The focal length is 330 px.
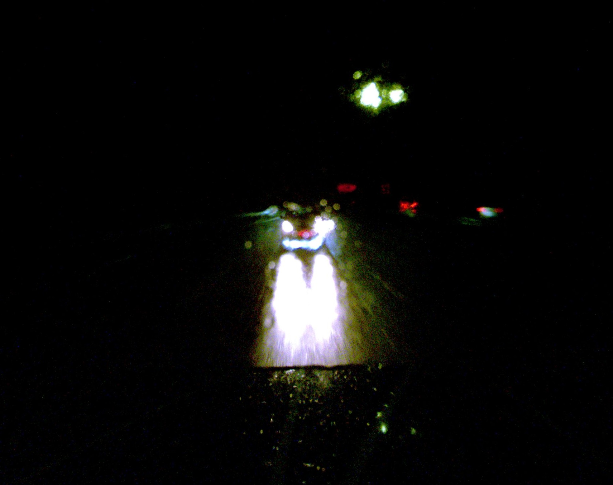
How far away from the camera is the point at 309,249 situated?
36.6 feet

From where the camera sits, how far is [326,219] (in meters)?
12.3

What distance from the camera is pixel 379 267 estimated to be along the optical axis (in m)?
8.15

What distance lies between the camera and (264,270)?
8168 mm

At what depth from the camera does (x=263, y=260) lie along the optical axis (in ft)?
31.1

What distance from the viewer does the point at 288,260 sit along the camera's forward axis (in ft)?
36.3

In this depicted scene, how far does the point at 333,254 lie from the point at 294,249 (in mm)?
1598

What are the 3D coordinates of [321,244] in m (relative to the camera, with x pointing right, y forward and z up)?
(0.55, 12.09, -0.09)

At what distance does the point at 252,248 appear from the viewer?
1184 cm

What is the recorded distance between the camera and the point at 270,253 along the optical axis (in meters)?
11.0

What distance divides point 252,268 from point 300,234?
3095mm

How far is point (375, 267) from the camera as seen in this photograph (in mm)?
8196

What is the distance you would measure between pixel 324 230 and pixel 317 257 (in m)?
2.25

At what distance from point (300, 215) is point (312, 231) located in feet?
2.41

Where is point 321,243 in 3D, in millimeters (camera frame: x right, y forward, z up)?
(543, 11966, -49)

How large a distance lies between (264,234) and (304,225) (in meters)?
5.46

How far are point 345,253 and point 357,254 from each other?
1.42 feet

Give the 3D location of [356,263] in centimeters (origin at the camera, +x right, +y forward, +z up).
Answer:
(132, 876, -55)
